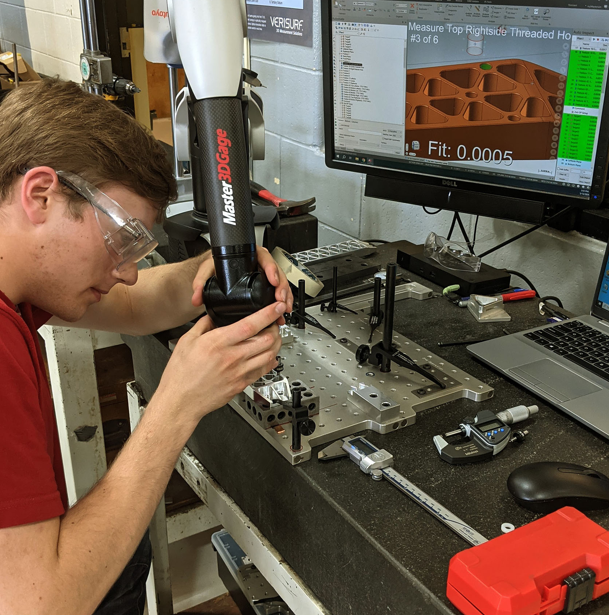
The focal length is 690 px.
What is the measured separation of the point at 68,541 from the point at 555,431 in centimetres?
58

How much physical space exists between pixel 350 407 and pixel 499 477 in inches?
8.0

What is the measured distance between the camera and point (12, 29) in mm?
3657

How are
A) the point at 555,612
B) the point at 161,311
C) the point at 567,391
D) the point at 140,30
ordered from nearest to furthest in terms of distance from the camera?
the point at 555,612
the point at 567,391
the point at 161,311
the point at 140,30

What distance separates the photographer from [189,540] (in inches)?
71.1

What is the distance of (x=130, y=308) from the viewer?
1149 millimetres

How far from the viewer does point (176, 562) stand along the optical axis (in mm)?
1772

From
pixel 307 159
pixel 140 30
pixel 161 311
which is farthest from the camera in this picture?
pixel 140 30

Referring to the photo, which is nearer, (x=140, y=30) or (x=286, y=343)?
(x=286, y=343)

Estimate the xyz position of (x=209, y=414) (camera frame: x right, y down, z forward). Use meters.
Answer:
(-0.14, 0.16, 1.00)

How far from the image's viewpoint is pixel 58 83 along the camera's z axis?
0.85m

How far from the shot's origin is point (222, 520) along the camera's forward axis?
1.02 meters

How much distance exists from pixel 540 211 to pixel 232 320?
0.57m

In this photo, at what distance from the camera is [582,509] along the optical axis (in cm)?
72

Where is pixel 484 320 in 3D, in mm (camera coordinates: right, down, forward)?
(301, 22, 1144)

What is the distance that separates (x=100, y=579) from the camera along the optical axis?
2.32 feet

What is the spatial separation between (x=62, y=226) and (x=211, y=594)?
125 centimetres

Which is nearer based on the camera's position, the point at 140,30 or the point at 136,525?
the point at 136,525

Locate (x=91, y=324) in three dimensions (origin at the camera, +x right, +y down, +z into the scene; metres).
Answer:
(-0.36, 0.03, 1.17)

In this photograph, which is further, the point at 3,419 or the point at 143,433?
the point at 143,433

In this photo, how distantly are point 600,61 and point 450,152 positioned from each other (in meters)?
0.27

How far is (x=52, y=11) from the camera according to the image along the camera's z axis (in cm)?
301

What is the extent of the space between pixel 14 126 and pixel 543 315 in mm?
854
